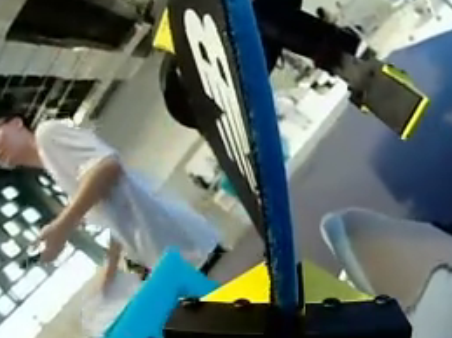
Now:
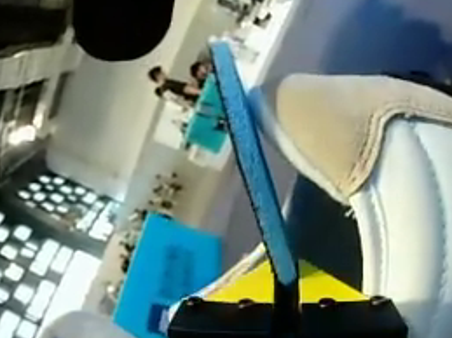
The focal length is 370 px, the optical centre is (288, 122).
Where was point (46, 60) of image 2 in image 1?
[102, 62]
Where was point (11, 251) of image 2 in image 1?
[14, 228]
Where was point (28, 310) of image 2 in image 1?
[13, 288]
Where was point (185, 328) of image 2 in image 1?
on the gripper
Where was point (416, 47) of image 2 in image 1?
out of view
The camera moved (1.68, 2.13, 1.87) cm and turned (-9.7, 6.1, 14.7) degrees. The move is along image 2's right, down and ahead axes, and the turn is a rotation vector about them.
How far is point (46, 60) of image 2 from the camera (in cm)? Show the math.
Same point in image 1: (102, 62)
Lens distortion: too large to triangulate
Estimated depth ≈ 585.4 cm
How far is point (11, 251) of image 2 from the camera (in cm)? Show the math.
Same point in image 1: (14, 228)
Lens distortion: too large to triangulate
Estimated depth ≈ 500.5 cm
